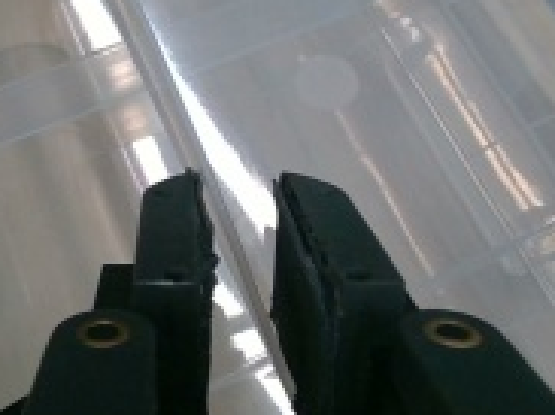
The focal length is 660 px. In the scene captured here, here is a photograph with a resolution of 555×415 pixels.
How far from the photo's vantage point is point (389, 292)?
8.1 centimetres

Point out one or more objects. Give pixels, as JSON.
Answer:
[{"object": "tilted clear lid", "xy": [392, 53]}]

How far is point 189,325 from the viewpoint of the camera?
80 mm

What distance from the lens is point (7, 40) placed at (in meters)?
0.303

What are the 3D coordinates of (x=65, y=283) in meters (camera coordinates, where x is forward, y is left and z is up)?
(0.278, 0.093, -0.033)

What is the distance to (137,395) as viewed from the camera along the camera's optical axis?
0.208ft

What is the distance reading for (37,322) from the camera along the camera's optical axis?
0.272 meters

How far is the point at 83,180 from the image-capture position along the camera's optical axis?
292 millimetres

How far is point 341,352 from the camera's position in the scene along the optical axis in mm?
80

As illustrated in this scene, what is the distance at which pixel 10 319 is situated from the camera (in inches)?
10.65

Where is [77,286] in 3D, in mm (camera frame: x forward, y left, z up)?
(279, 87, -34)
